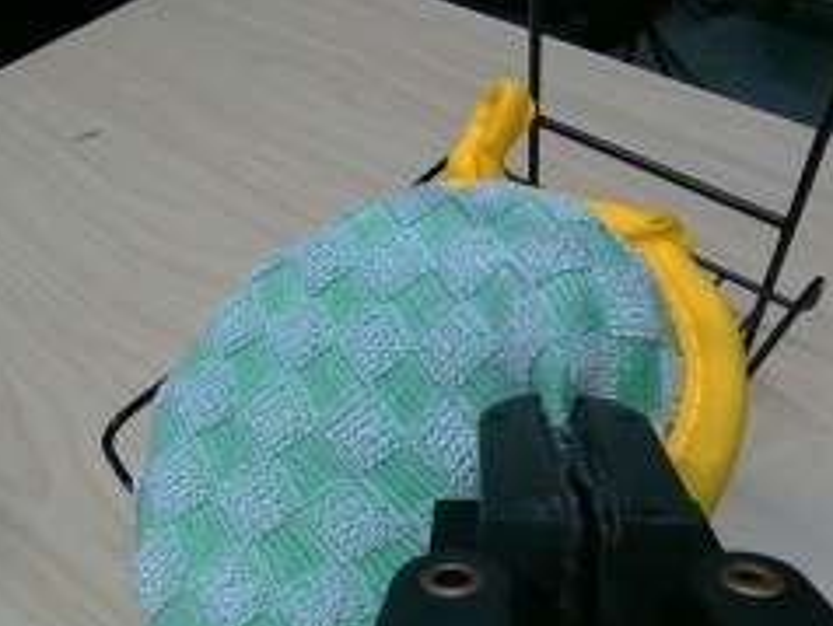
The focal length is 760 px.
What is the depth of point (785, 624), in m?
0.065
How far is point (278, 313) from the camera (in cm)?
14.5
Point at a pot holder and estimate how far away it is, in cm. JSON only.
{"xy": [418, 393], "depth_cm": 12.3}
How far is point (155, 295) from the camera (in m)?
0.341
